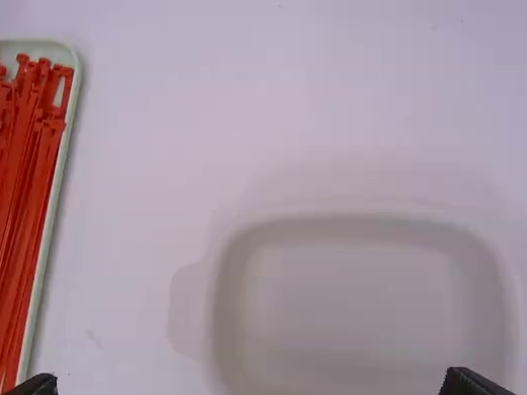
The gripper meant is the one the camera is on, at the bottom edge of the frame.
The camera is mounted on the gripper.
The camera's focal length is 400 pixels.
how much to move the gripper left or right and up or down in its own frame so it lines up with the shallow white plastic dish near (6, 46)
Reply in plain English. Move 23 cm to the left and 8 cm up.
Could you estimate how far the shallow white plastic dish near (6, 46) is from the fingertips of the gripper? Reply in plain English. Looks like 41 cm.
